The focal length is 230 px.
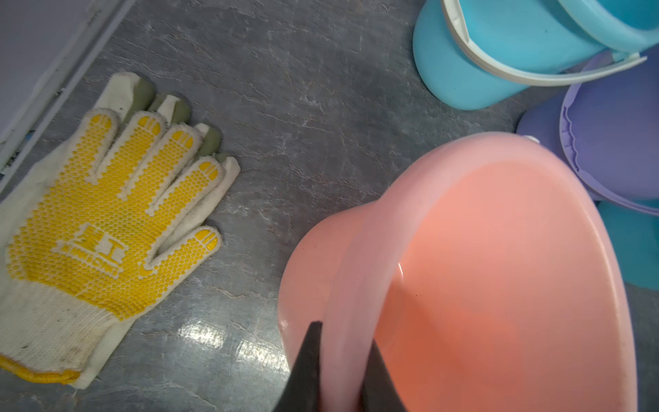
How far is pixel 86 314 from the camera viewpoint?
0.205 metres

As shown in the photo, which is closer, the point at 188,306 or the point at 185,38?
the point at 188,306

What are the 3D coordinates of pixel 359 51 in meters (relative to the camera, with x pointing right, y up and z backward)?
(0.038, 0.199, -0.325)

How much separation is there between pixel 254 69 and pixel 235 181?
5.19 inches

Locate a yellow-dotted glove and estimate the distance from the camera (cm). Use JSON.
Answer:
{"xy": [107, 220], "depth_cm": 21.8}

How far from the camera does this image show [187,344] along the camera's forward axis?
0.238 m

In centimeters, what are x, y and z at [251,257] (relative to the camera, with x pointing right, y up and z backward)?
(-9.1, -5.7, -26.3)

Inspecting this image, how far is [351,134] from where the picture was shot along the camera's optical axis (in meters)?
0.310

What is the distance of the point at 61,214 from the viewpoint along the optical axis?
0.667 ft

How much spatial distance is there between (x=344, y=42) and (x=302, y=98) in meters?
0.103

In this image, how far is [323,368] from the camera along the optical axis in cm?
6.5

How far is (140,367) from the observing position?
0.226 m

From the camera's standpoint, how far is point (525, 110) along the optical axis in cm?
40.3

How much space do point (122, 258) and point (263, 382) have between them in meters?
0.186

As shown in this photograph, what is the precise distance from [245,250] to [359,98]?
0.775ft

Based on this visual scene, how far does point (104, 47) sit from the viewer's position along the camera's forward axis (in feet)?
0.795

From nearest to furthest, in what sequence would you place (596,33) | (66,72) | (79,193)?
(596,33) < (79,193) < (66,72)
